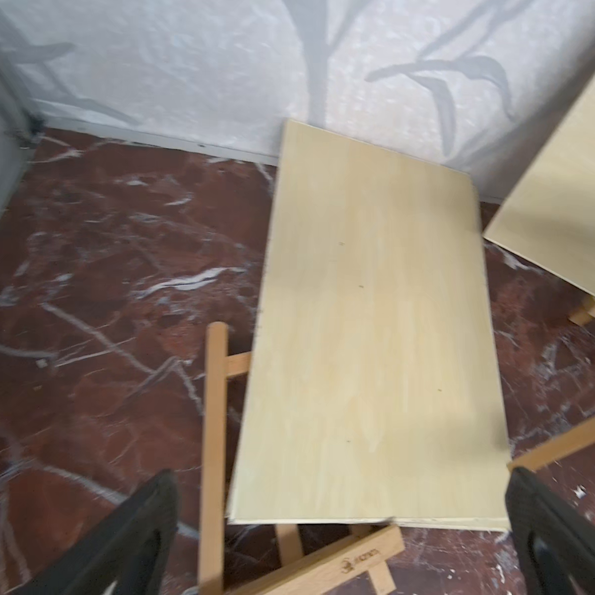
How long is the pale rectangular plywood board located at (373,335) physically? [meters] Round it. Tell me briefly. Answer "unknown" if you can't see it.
Roughly 0.45 meters at its longest.
